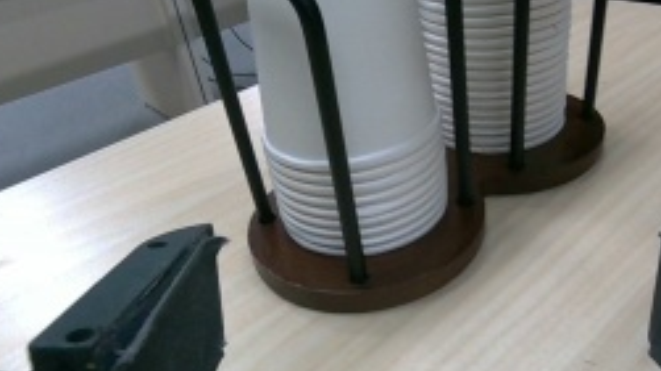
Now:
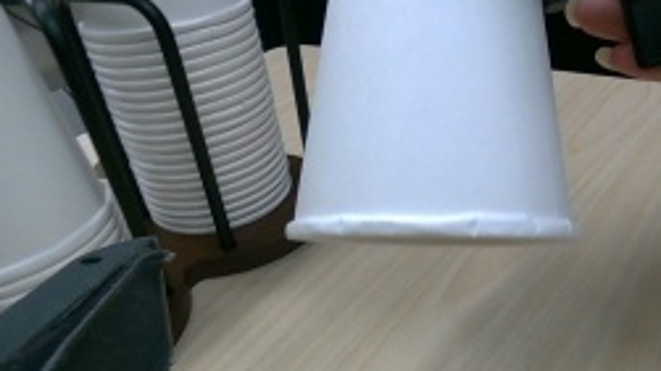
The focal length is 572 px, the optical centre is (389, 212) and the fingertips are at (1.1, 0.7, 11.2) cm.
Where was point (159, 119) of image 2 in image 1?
[495, 34]
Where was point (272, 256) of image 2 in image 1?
[557, 181]
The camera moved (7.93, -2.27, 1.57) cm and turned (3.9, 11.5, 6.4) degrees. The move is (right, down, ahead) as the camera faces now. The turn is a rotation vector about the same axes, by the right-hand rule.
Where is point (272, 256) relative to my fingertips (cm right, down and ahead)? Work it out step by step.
Match in image 1: (557, 181)
Lens distortion: small
Corrected for the turn = (557, 181) rotated by (-3.9, -11.5, -6.4) degrees = (436, 209)
Disparity in x = 436 - 272 = 164 px
Pixels from centre = 436 - 389 = 47 px
Depth = (focal length * move right - pixels from centre * move ahead) / disparity = (572 * 7.93 - 47 * 1.57) / 164 = (4535.96 - 73.79) / 164 = 4462.17 / 164 = 27.2 cm
Right of the camera = (x - centre x) * depth / focal length = (272 - 389) * 27.2 / 572 = -5.6 cm
Down from the camera = (y - centre y) * depth / focal length = (256 - 212) * 27.2 / 572 = 2.1 cm
From the fingertips = (right, down, depth) - fingertips = (-5.6, 2.1, 27.2) - (1.1, 0.7, 11.2) = (-6.7, 1.4, 16.0) cm
If I closed now, would that point be between the fingertips? no
